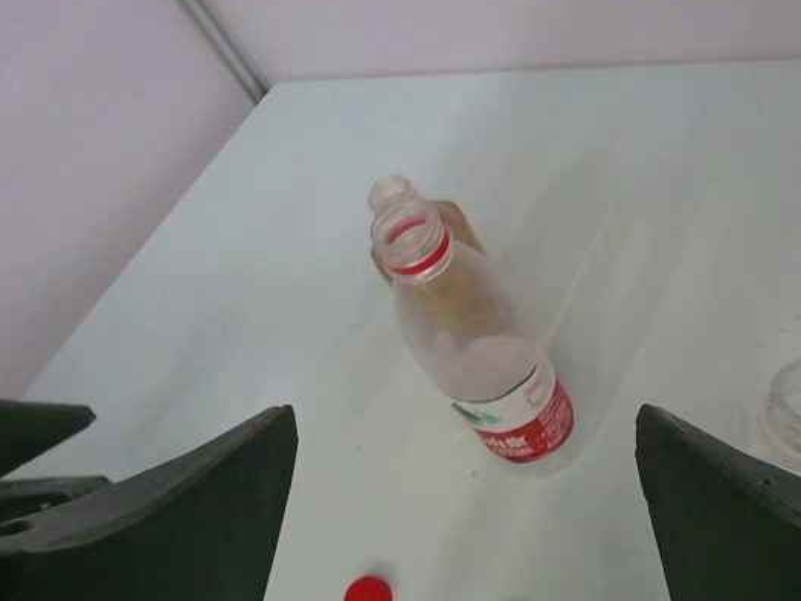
Q1. gripper aperture needed for the red-and-white labelled bottle seen at <467, 333>? I need it in mm. Tell me briefly.
A1. Roughly 56 millimetres.

Q2. Give an estimate of the distance between the red cap seen at <368, 598> and the red-and-white labelled bottle seen at <467, 333>. I need it in mm. Tell me briefly.
A2. approx 218 millimetres

Q3. Please compare the red-and-white labelled bottle seen at <467, 333> and the red cap and say which is nearer to the camera. Tell me briefly.
A3. That would be the red-and-white labelled bottle.

